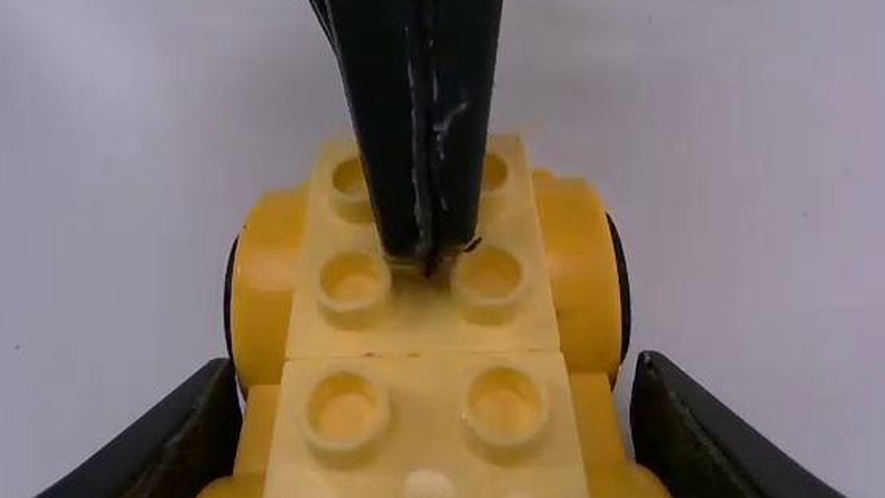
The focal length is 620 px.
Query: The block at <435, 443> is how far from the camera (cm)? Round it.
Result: 6
